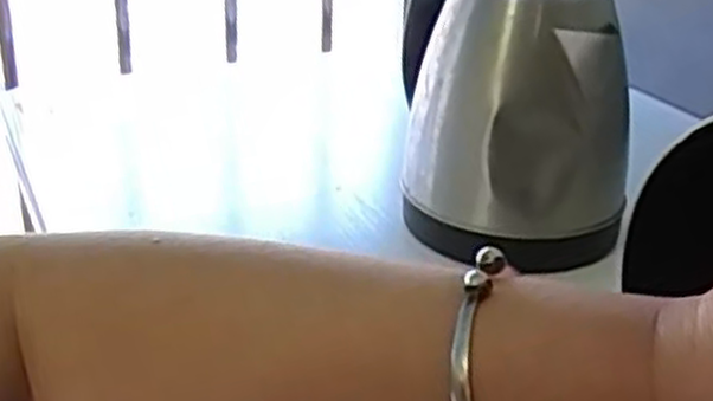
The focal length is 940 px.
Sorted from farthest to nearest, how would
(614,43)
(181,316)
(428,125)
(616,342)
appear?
(428,125)
(614,43)
(181,316)
(616,342)

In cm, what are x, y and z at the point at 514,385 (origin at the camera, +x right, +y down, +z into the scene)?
(4.1, 4.8, 24.6)

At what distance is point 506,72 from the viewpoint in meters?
0.574

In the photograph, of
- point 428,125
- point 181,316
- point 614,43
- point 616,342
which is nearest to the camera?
point 616,342

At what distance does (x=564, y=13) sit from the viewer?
0.575 metres

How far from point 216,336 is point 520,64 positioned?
0.356 meters

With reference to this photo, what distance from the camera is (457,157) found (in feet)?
1.966

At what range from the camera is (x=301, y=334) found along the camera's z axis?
0.865 feet

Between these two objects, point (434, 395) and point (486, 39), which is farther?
point (486, 39)

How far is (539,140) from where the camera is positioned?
58.4 centimetres

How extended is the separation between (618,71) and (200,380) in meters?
0.383

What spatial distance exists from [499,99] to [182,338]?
0.345 metres

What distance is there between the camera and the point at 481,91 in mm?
582

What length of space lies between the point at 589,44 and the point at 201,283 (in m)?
0.358

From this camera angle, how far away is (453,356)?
257 mm

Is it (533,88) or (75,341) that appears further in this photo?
(533,88)

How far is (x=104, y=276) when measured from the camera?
281mm

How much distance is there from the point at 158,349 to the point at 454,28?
0.381m

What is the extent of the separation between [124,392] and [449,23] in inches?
15.42

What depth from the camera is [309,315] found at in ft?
0.868

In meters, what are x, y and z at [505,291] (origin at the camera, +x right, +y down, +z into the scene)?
(0.041, 0.025, 0.262)

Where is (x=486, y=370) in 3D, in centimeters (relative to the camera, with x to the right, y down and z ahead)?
(3.5, 4.5, 25.1)

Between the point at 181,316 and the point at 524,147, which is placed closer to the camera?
the point at 181,316
